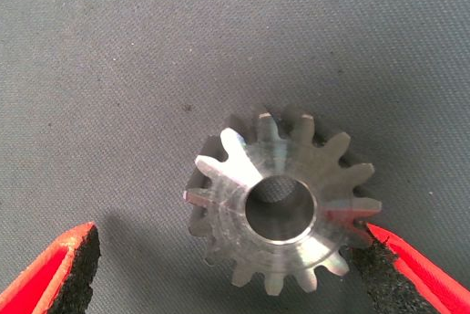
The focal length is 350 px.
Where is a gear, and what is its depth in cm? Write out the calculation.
Location: (250, 230)
Edge pixels: (234, 259), (342, 132)
Apparent span = √((342 - 234)² + (259 - 132)²) = 167 px
Actual span ≈ 3.7 cm
Depth = focal length · actual span / apparent span = 350 · 3.7 / 167 = 7.8 cm
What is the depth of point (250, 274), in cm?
8.1
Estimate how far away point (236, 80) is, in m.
0.096
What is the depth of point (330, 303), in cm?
10.5
